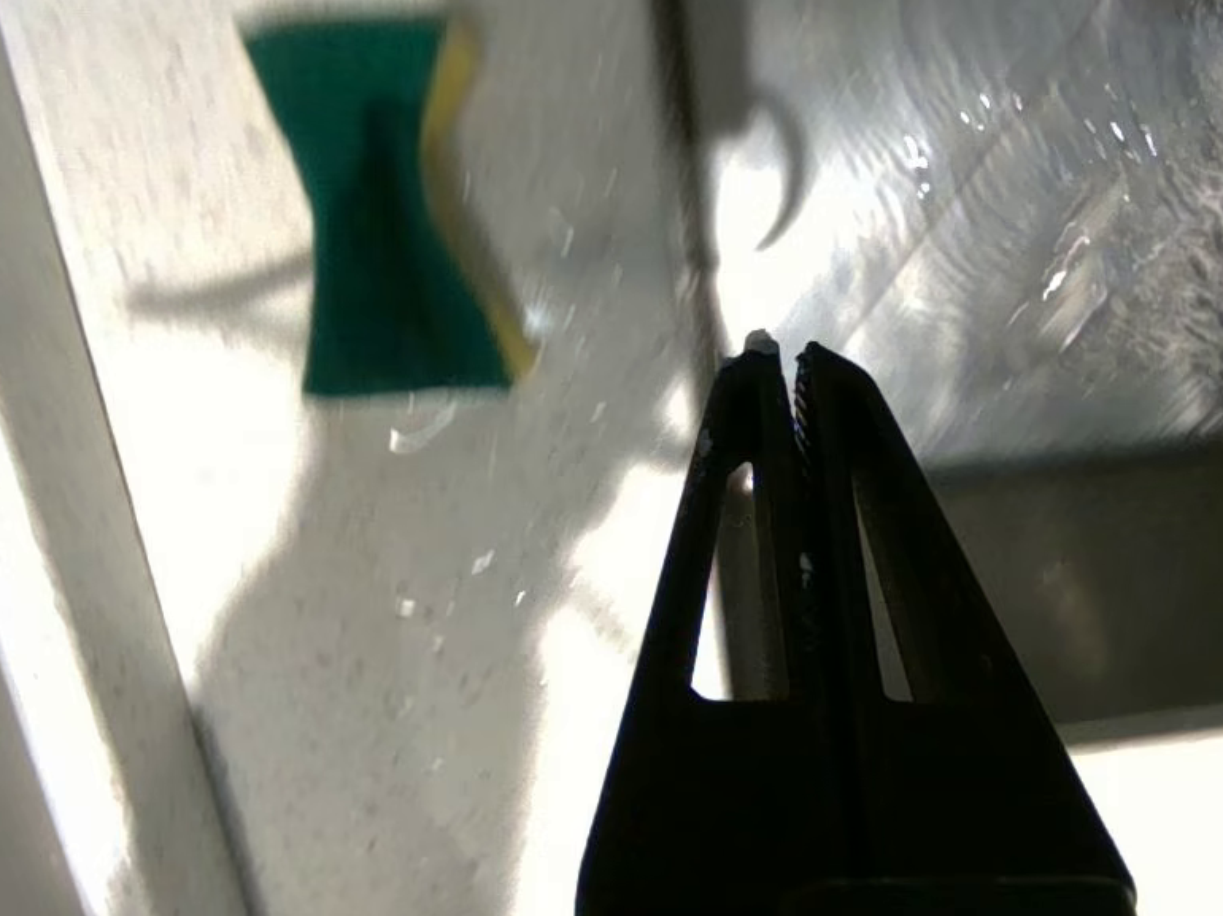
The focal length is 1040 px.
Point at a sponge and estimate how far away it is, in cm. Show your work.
Location: (364, 76)
Edge pixels: (358, 18), (422, 389)
Span in pixels = √((422 − 358)² + (389 − 18)²) = 376 px
Real span ≈ 9.2 cm
Distance from the camera = focal length × real span / span in pixels = 1040 × 9.2 / 376 = 25.4 cm
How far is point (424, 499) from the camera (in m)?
0.300
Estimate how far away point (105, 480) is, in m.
0.280
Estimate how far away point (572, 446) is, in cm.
30.0
